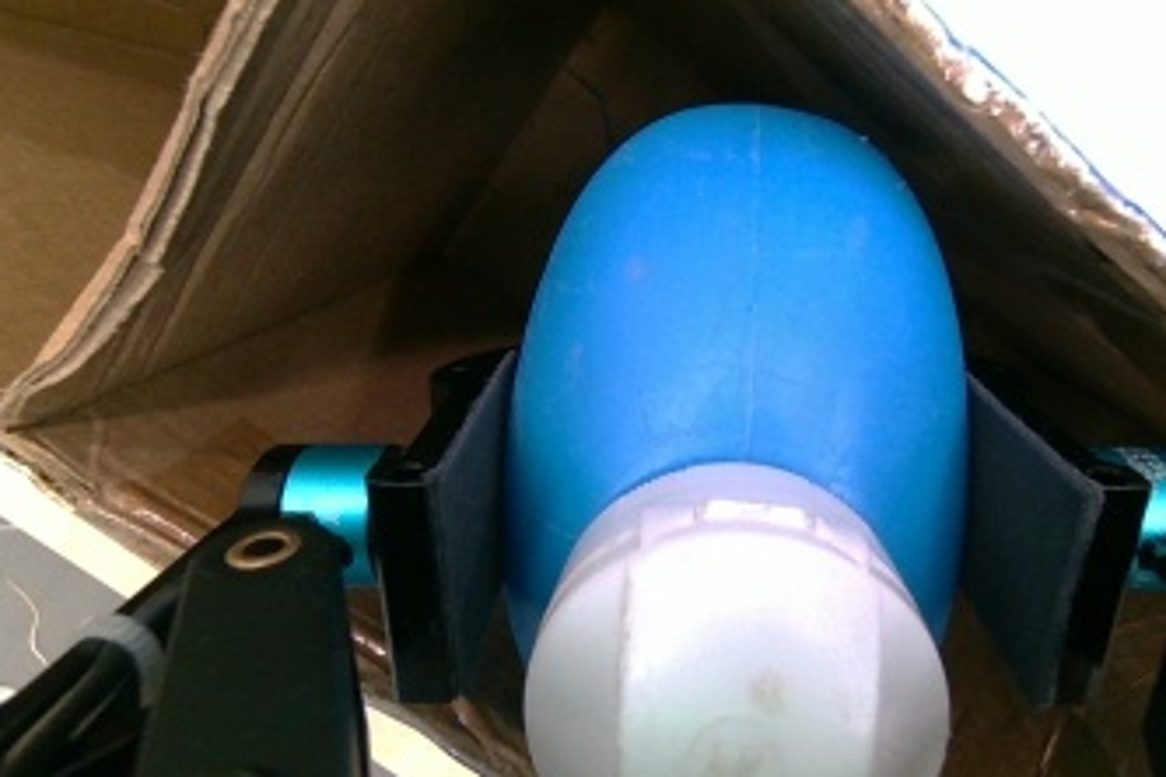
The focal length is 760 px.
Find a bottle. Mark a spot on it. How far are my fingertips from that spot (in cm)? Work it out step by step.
Where the fingertips would meet: at (719, 439), depth ≈ 11.4 cm
Bottle: at (733, 453), depth ≈ 7.8 cm
Forward = object depth - fingertip depth = 7.8 - 11.4 = -3.6 cm
Right of the fingertips ≈ -0.2 cm
Down from the fingertips ≈ -0.1 cm
Total distance = √(forward² + right² + down²) = √((-3.6)² + (-0.2)² + (-0.1)²) = 3.6 cm
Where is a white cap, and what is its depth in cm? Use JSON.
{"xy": [733, 677], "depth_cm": 5.8}
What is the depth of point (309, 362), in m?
0.140
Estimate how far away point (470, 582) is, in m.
0.081
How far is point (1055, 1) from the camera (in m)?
0.211
